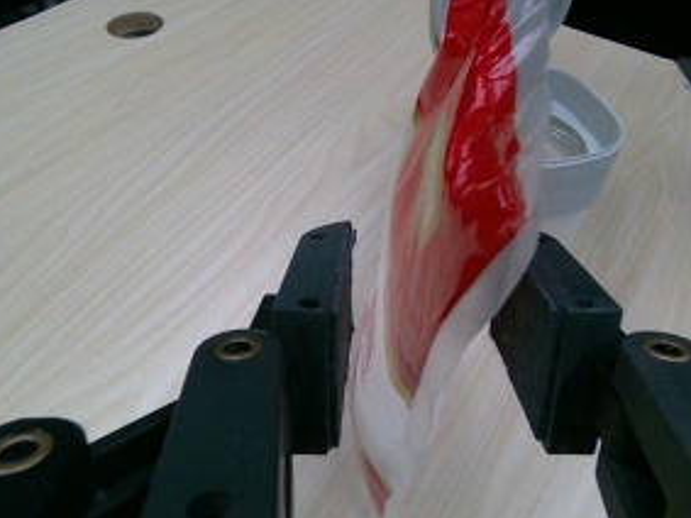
Input: Please determine whether the surface at (28,265) is closer to the camera than the surface at (59,406).
Output: Nope.
Input: Between the surface at (557,142) and the surface at (345,265), what's the distance? Answer in m. A rough figure will do. Use a full sentence.
Output: The straight-line distance between the surface at (557,142) and the surface at (345,265) is 0.23m.
Input: Kindly provide the distance between the surface at (308,367) and the surface at (18,69). Answer in m. A rough figure will do. Use a full sentence.
Output: The distance separating the surface at (308,367) and the surface at (18,69) is roughly 0.48m.
Input: Which has the larger depth value, the surface at (345,265) or the surface at (557,142)? Use a full sentence.
Output: Measured from the camera, the farther of the surface at (345,265) and the surface at (557,142) is the surface at (557,142).
